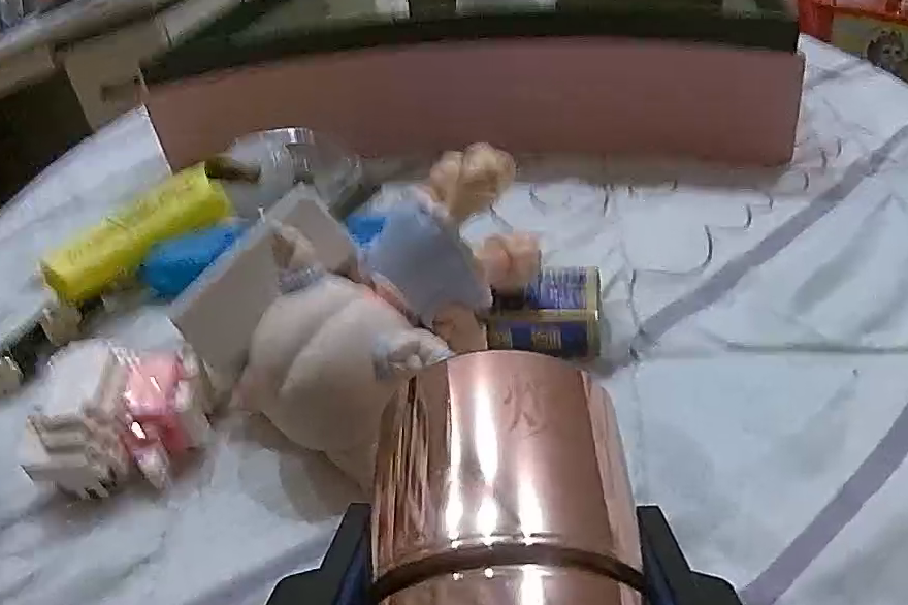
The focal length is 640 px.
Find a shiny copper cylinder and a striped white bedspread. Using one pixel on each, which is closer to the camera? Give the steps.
Shiny copper cylinder: pixel (504, 538), depth ≈ 8.6 cm
Striped white bedspread: pixel (894, 412), depth ≈ 13.1 cm
Depths: 8.6 < 13.1
Answer: shiny copper cylinder
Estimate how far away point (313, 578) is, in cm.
8.8
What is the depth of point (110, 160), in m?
0.295
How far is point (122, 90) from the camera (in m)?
0.972
